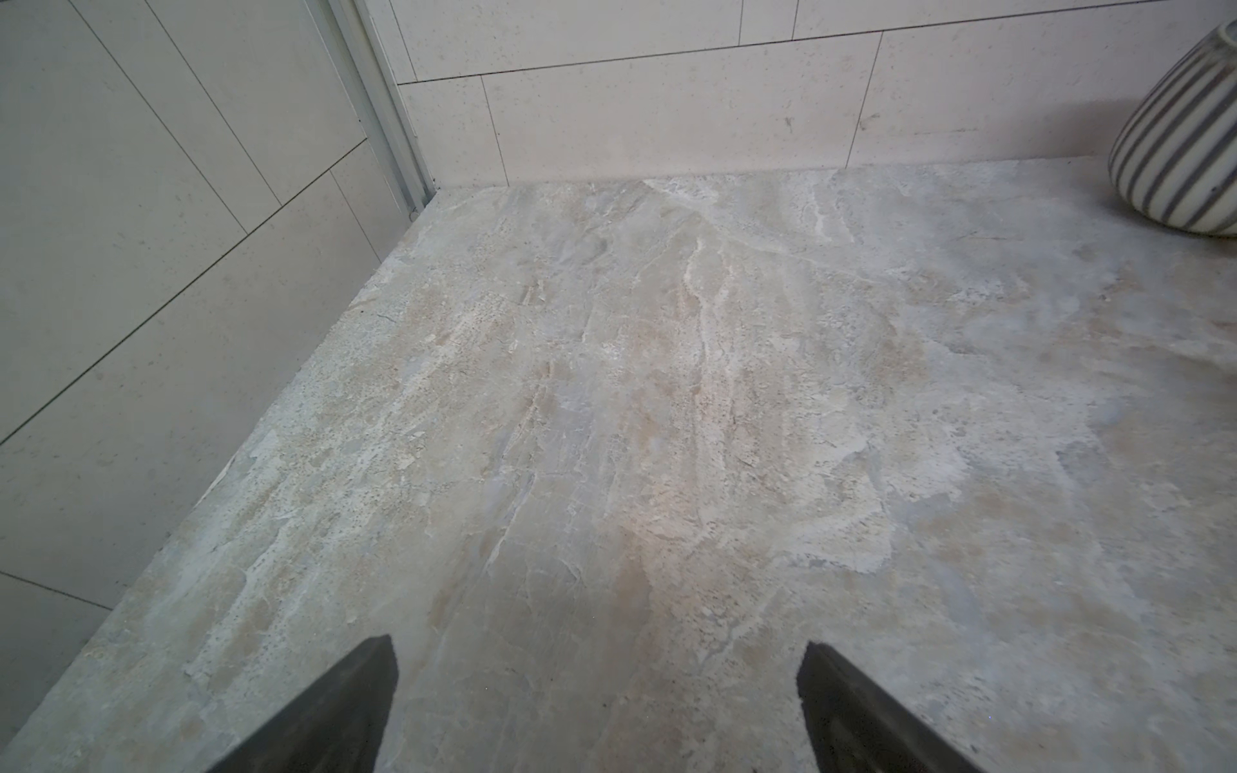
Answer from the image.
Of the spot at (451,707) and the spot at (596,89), the spot at (596,89) is higher.
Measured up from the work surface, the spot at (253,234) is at 5 centimetres.
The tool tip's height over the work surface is 6 centimetres.
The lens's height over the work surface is 17 centimetres.
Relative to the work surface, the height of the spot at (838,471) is 0 centimetres.
